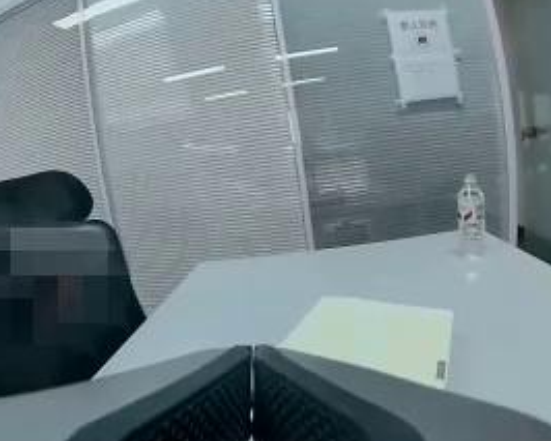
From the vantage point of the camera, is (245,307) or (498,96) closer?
(245,307)

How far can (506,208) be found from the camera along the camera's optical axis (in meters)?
1.465

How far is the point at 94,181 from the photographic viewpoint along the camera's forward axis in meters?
1.605

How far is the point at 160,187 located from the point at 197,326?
108.4 centimetres

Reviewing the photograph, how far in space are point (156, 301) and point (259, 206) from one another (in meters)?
0.825

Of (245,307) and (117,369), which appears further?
(245,307)

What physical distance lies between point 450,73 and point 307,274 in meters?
1.254

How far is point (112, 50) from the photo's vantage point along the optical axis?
1.452 meters

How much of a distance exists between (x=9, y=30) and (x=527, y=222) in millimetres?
3863

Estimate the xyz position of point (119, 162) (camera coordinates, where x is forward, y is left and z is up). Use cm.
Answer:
(156.7, 84.9, 31.1)

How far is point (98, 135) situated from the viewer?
1.549 m

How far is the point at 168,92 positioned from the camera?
1473 millimetres

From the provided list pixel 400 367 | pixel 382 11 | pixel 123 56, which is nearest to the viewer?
pixel 400 367

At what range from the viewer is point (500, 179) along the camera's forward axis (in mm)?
1442

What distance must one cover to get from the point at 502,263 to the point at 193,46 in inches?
61.78

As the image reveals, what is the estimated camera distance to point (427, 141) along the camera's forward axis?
143.8cm

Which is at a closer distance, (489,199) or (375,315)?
(375,315)

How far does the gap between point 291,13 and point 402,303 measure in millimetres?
1401

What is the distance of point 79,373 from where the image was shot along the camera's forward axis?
0.569 meters

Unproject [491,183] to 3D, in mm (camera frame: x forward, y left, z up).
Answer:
(1450, -1121, 179)

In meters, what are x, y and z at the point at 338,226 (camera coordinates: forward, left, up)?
(1.560, -0.317, -0.032)

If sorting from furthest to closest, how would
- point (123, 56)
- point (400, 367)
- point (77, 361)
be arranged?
1. point (123, 56)
2. point (77, 361)
3. point (400, 367)

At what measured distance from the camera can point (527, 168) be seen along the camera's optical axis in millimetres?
1799
